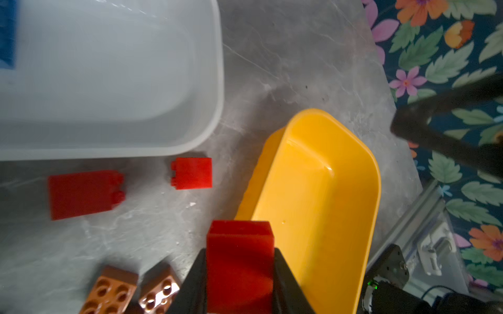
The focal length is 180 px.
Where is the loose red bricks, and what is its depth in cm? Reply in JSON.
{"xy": [84, 194], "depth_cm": 13.9}
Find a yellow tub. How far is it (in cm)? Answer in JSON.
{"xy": [321, 190], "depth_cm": 27.0}
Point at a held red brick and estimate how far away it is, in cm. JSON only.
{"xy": [239, 272], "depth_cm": 7.4}
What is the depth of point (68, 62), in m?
0.16
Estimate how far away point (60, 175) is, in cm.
13.5
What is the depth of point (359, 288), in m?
0.20
